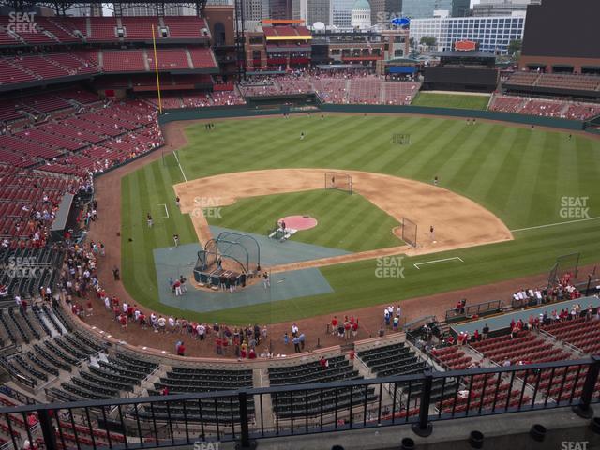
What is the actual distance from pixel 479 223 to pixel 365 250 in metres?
10.9

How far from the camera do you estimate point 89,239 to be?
123ft

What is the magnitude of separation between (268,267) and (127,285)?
931cm

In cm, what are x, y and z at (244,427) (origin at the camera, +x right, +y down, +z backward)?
(-78, 282, -665)

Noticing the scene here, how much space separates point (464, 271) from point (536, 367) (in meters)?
26.0

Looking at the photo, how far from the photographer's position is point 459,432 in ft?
22.8

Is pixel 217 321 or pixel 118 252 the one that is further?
pixel 118 252

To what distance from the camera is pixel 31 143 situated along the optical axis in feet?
184

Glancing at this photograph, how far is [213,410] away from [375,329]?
11.5 m

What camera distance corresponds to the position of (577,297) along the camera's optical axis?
28.3 metres

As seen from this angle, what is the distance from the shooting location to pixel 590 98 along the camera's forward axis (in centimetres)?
7906

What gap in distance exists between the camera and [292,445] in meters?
6.78

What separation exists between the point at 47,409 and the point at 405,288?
1019 inches

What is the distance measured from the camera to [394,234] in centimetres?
3716

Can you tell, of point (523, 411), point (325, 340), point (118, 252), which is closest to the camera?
point (523, 411)

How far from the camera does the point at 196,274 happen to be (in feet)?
103

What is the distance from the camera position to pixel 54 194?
144 feet

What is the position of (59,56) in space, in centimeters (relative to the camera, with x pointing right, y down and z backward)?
(-3770, -2638, -7475)

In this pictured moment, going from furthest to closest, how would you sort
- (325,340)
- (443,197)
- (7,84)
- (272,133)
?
(272,133), (7,84), (443,197), (325,340)

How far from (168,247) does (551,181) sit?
125 ft

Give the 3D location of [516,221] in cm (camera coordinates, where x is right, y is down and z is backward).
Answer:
(1767, -27, -3900)

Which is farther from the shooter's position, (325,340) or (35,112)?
(35,112)
